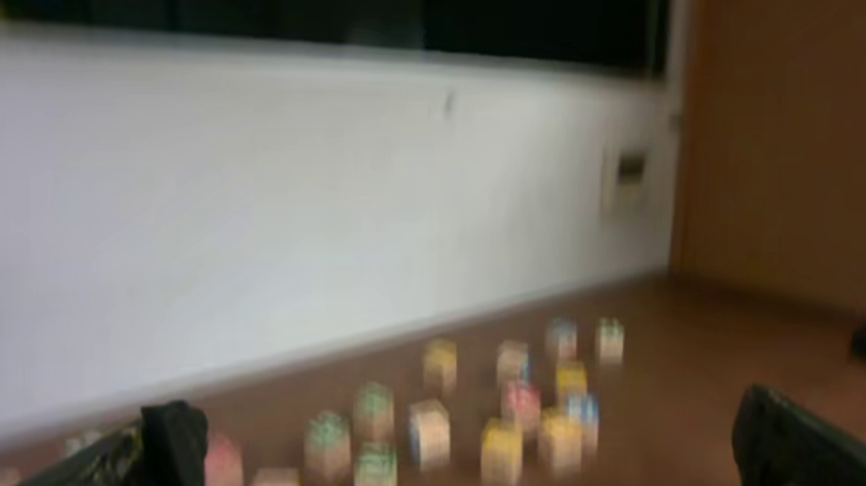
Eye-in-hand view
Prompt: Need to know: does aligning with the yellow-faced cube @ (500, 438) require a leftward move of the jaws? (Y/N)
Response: N

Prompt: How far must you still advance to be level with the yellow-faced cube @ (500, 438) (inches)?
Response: 10.1 in

